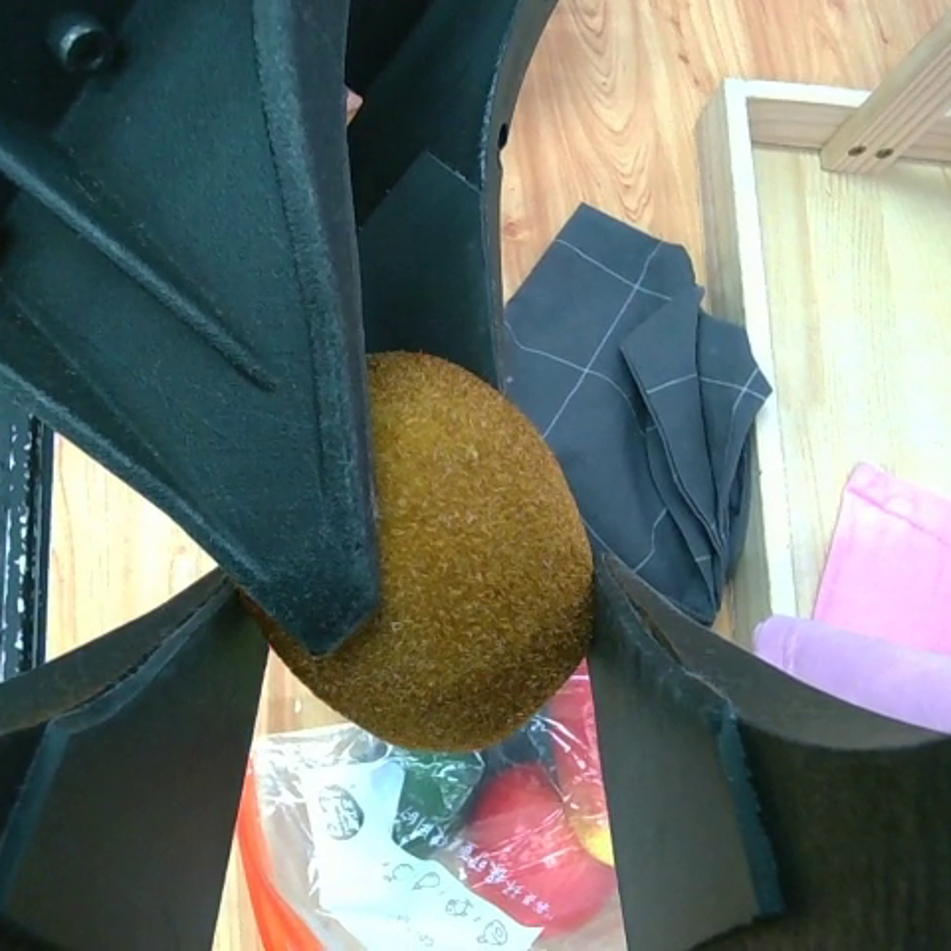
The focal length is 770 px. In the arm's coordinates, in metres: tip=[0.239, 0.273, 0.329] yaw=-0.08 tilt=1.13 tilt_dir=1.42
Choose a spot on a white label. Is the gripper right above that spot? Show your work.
White label: at (399, 900)
Going straight down, the gripper lands at: (428, 571)
Gap right in the image ≈ 0.014 m (measured in the arm's xy plane; from this camera angle, the point appears left of the landing spot)
Gap up in the image ≈ -0.114 m
Image right, in the arm's axes = (cos(yaw), sin(yaw)) = (cos(-0.08), sin(-0.08)) = (0.997, -0.080)
Image up, in the arm's axes = (-sin(yaw), cos(yaw)) = (0.080, 0.997)
Move = gap right × image right + gap up × image up = 0.014 × (0.997, -0.080) + (-0.114) × (0.080, 0.997) = (0.005, -0.115) m
New position = tip + move = (0.239, 0.273) + (0.005, -0.115) = (0.244, 0.158) m
Length of the move = √(0.005² + (-0.115)²) = 0.115 m
Lined up (within 0.02 m)? 0.115 ≥ 0.02, so no
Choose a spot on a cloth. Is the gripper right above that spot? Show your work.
Cloth: at (646, 391)
Going straight down, the gripper lands at: (428, 571)
Gap right in the image ≈ 0.156 m
Gap up in the image ≈ 0.144 m
Image right, in the arm's axes = (cos(yaw), sin(yaw)) = (cos(-0.08), sin(-0.08)) = (0.997, -0.080)
Image up, in the arm's axes = (-sin(yaw), cos(yaw)) = (0.080, 0.997)
Move = gap right × image right + gap up × image up = 0.156 × (0.997, -0.080) + 0.144 × (0.080, 0.997) = (0.167, 0.131) m
New position = tip + move = (0.239, 0.273) + (0.167, 0.131) = (0.406, 0.404) m
Length of the move = √(0.167² + 0.131²) = 0.212 m
Lined up (within 0.02 m)? 0.212 ≥ 0.02, so no
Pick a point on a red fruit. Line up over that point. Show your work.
Red fruit: at (528, 862)
Going straight down, the gripper lands at: (428, 571)
Gap right in the image ≈ 0.069 m
Gap up in the image ≈ -0.098 m
Image right, in the arm's axes = (cos(yaw), sin(yaw)) = (cos(-0.08), sin(-0.08)) = (0.997, -0.080)
Image up, in the arm's axes = (-sin(yaw), cos(yaw)) = (0.080, 0.997)
Move = gap right × image right + gap up × image up = 0.069 × (0.997, -0.080) + (-0.098) × (0.080, 0.997) = (0.061, -0.103) m
New position = tip + move = (0.239, 0.273) + (0.061, -0.103) = (0.300, 0.170) m
Length of the move = √(0.061² + (-0.103)²) = 0.120 m
Lined up before the move (within 0.02 m)? 0.120 ≥ 0.02, so no
